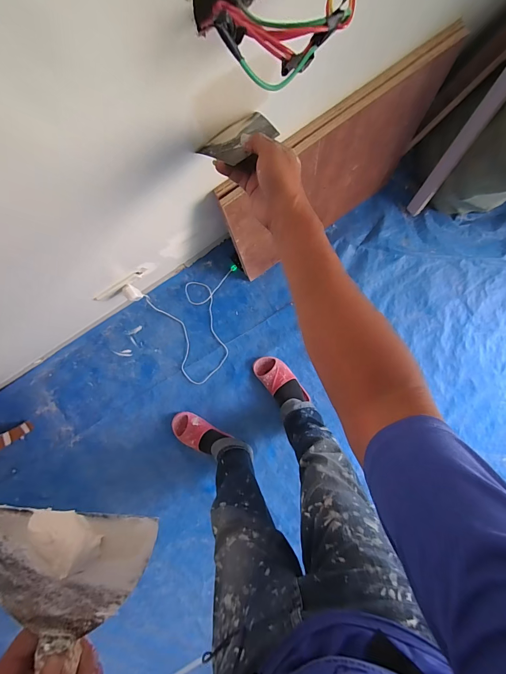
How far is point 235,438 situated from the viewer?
3.876ft

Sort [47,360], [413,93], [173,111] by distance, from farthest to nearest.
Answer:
[47,360] > [413,93] > [173,111]

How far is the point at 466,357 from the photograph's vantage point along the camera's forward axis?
121.0 cm

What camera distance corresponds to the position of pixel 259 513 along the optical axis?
2.844ft

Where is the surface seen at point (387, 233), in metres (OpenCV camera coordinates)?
(0.491, -0.379, 1.149)

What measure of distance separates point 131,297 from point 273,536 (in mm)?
690

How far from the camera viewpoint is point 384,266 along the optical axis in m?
1.165

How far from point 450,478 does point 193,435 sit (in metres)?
1.038

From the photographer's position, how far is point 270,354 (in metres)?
1.175

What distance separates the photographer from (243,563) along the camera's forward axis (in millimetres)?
670

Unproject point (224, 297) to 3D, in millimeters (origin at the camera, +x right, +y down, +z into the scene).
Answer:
(-107, -144, 1158)

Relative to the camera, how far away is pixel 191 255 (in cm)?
103.6

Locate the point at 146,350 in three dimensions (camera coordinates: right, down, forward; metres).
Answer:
(-0.392, 0.051, 1.159)

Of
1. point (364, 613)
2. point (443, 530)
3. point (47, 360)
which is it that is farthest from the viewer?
point (47, 360)

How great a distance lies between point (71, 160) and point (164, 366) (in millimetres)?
876

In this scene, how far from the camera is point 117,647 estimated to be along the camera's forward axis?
122.0cm

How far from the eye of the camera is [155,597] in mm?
1252

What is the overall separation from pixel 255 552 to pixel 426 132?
127.3 centimetres

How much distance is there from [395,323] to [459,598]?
113.6 centimetres

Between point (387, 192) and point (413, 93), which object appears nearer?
point (413, 93)

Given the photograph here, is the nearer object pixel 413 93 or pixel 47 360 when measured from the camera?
pixel 413 93

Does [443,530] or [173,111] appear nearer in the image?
[443,530]

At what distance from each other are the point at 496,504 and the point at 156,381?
1.101 meters
